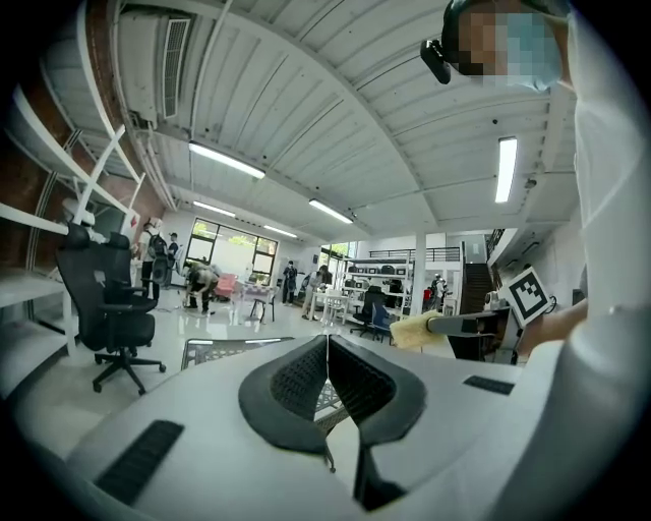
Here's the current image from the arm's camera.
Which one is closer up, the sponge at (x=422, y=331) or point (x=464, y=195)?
That would be the sponge at (x=422, y=331).

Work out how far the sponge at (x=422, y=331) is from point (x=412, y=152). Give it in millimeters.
It's about 2362 millimeters.

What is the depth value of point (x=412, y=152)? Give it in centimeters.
Maybe 166.6 centimeters.

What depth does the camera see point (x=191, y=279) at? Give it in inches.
Somewhere near 92.2 inches.

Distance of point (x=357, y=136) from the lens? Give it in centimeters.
Estimated at 164.1 centimeters.

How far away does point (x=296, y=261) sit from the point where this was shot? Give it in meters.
It's about 5.533 meters away.

